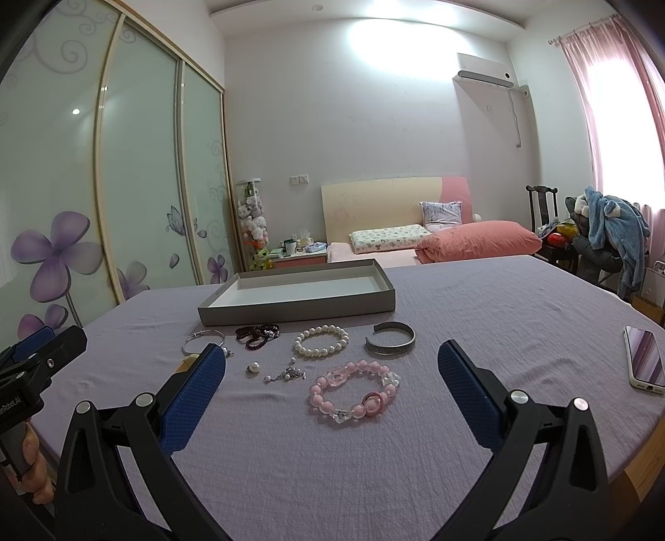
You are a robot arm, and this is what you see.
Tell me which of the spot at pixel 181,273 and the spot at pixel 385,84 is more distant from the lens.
the spot at pixel 385,84

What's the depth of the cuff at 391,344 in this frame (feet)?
1 ft

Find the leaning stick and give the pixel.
There isn't a leaning stick in this view.

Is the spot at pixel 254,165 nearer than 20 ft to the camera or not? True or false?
true

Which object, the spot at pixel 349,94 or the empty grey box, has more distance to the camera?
the spot at pixel 349,94

